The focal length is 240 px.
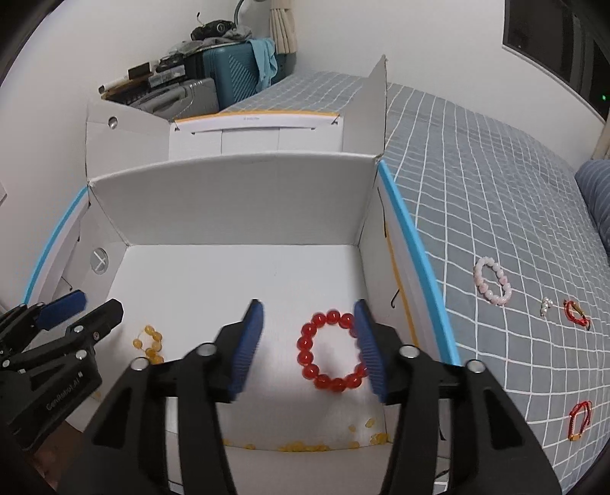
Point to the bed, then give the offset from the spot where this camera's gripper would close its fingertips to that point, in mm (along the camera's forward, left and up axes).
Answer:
(496, 190), offset (282, -432, 171)

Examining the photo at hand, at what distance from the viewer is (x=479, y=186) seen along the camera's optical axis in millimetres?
413

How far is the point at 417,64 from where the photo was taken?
2.331ft

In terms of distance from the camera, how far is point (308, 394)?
0.565 feet

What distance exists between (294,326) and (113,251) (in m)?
0.261

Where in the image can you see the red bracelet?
[330, 350]

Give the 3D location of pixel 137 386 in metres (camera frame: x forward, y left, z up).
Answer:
(0.049, 0.055, -0.044)

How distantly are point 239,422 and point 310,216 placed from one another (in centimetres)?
21.2

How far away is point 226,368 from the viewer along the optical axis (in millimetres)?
69

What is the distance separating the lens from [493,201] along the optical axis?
0.381 meters

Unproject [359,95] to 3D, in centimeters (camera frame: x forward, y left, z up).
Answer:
(27.4, -6.8, 21.4)

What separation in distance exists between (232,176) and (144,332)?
19.1 cm

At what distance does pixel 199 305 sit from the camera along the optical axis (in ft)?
0.729

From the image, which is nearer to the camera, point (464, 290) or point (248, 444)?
point (248, 444)

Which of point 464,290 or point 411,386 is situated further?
point 464,290

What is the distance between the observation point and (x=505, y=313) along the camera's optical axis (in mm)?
212

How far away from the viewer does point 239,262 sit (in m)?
0.260

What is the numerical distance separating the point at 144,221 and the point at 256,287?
16.4cm

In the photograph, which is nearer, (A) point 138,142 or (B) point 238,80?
(A) point 138,142
